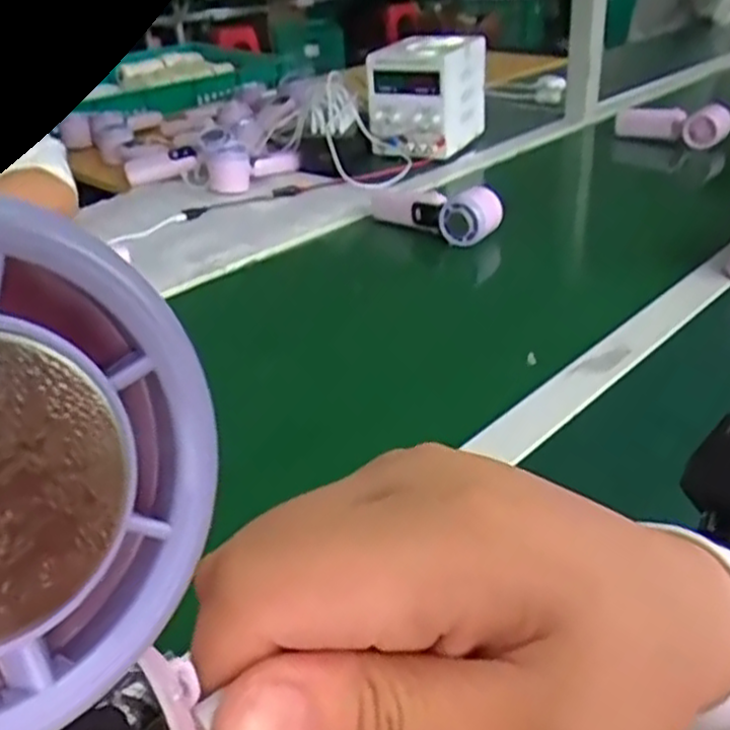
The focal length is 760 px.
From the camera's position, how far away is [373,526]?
128 mm

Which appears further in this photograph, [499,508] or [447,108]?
[447,108]

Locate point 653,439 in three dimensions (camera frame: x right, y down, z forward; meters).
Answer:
(0.280, 0.072, 0.736)

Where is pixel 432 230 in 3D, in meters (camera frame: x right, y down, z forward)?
(0.083, -0.165, 0.932)

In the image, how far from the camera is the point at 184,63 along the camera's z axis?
2065 millimetres

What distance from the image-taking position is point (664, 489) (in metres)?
0.76

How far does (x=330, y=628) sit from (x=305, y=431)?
1015mm

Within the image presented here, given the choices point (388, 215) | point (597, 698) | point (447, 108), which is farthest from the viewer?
point (447, 108)

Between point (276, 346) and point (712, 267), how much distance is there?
0.57m

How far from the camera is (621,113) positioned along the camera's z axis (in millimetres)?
1377

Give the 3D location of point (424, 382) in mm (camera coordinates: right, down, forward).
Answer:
(80, 24, 1025)

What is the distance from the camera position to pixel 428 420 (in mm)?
1049

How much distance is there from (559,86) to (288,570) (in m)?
1.73

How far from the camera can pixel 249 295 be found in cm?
103.1

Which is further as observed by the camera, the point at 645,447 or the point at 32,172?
the point at 32,172

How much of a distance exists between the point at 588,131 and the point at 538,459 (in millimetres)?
939

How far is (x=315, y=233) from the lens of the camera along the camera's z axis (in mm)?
981

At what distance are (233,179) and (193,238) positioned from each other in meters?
0.20

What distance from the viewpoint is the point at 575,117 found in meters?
1.49

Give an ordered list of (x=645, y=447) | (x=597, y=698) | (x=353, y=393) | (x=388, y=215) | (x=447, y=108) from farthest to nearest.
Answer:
(x=447, y=108) > (x=353, y=393) > (x=388, y=215) > (x=645, y=447) > (x=597, y=698)

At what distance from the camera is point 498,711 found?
0.392 feet

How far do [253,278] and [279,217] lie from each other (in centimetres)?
9.1

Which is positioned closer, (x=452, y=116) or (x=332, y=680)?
(x=332, y=680)
